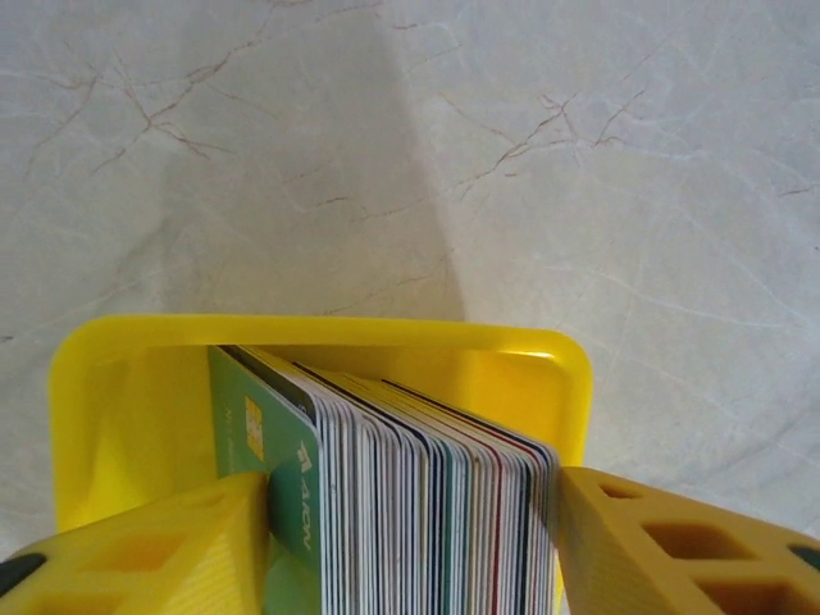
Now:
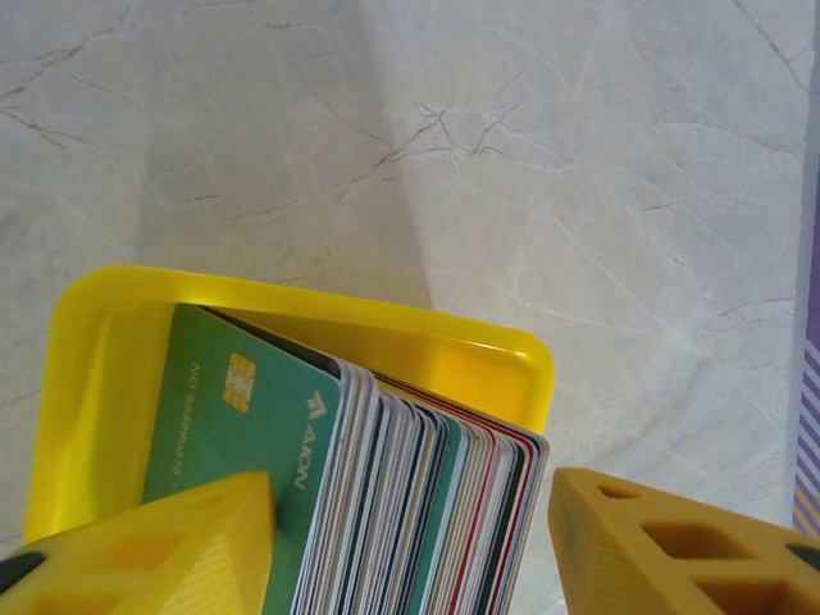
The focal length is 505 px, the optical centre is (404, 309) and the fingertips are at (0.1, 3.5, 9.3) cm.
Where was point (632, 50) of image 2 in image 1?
[770, 22]
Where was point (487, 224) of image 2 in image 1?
[611, 217]
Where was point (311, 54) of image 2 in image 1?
[436, 52]
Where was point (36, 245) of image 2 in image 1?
[184, 251]
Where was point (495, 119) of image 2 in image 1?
[619, 107]
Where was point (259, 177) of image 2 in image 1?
[385, 178]
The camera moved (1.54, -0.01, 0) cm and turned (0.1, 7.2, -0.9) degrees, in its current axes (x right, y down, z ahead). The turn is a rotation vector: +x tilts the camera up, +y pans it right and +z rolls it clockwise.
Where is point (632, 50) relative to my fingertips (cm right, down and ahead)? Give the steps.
Same point in image 1: (770, 22)
Lens distortion: small
With the camera's turn undone = (770, 22) rotated by (-0.1, -7.2, 0.9) degrees = (685, 50)
Disparity in x = 685 - 632 = 53 px
Pixels from centre = 685 - 404 = 281 px
Depth = (focal length * move right - pixels from centre * move ahead) / disparity = (505 * 1.54 - 281 * 0) / 53 = (777.7 - 0) / 53 = 777.7 / 53 = 14.7 cm
Right of the camera = (x - centre x) * depth / focal length = (632 - 404) * 14.7 / 505 = 6.6 cm
Down from the camera = (y - centre y) * depth / focal length = (50 - 309) * 14.7 / 505 = -7.5 cm
From the fingertips = (right, down, depth) - fingertips = (6.6, -7.5, 14.7) - (0.1, 3.5, 9.3) = (6.5, -11.0, 5.4) cm
Is that point where the fingertips would close? no
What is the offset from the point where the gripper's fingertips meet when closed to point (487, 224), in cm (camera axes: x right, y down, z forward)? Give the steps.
Same point in image 1: (611, 217)
Lens distortion: small
With the camera's turn undone = (611, 217) rotated by (-0.1, -7.2, 0.9) degrees = (541, 224)
Disparity in x = 541 - 487 = 54 px
Pixels from centre = 541 - 404 = 137 px
Depth = (focal length * move right - pixels from centre * move ahead) / disparity = (505 * 1.54 - 137 * 0) / 54 = (777.7 - 0) / 54 = 777.7 / 54 = 14.4 cm
Right of the camera = (x - centre x) * depth / focal length = (487 - 404) * 14.4 / 505 = 2.4 cm
Down from the camera = (y - centre y) * depth / focal length = (224 - 309) * 14.4 / 505 = -2.4 cm
From the fingertips = (right, down, depth) - fingertips = (2.4, -2.4, 14.4) - (0.1, 3.5, 9.3) = (2.3, -5.9, 5.1) cm
Is that point where the fingertips would close? no
